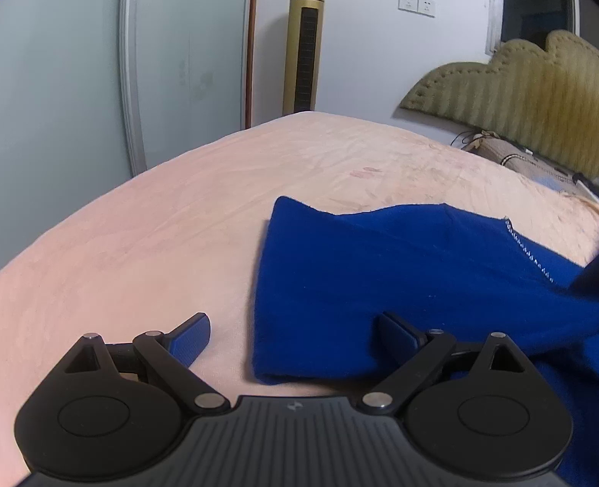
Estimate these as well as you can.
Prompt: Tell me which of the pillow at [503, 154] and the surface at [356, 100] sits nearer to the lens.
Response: the pillow at [503, 154]

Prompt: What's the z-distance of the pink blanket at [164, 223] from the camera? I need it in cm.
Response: 21.6 cm

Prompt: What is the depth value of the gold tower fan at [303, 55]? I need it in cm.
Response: 91.9 cm

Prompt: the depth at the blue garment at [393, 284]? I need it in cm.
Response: 16.7 cm

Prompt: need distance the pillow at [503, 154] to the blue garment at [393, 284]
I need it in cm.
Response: 105.5 cm

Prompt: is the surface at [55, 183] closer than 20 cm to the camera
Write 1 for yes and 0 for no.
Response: 0

